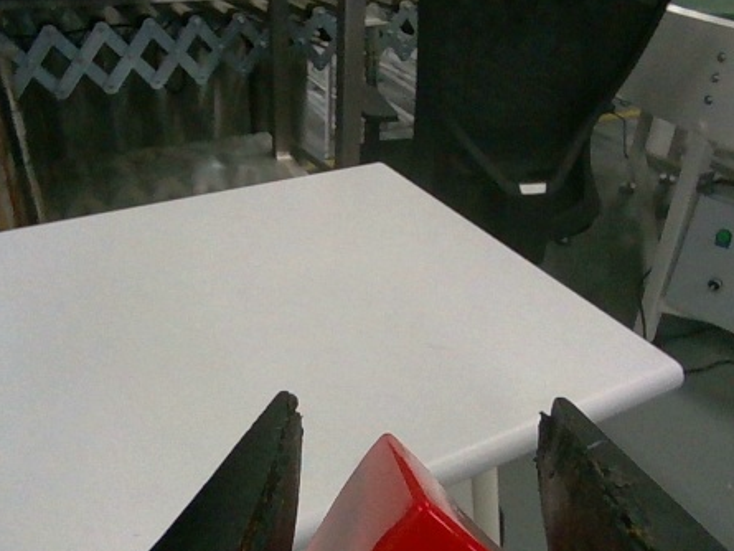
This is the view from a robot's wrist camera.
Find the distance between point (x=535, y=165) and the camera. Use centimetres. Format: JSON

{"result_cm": 137}

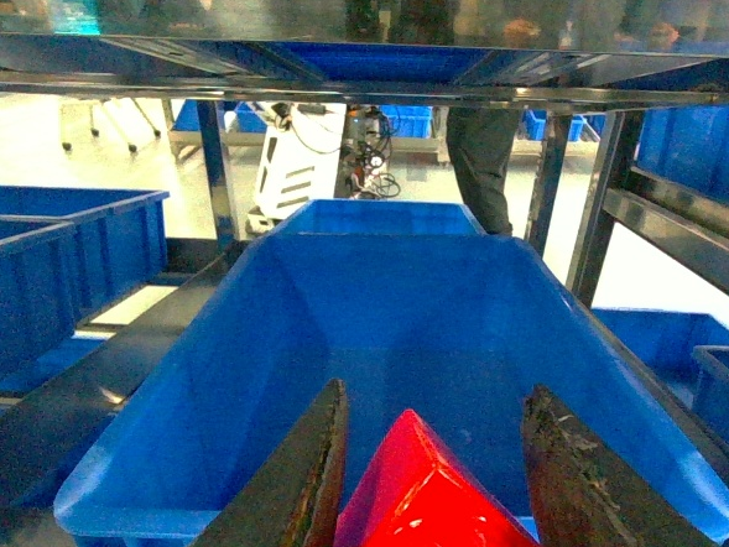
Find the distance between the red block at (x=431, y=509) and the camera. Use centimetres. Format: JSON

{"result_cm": 7}

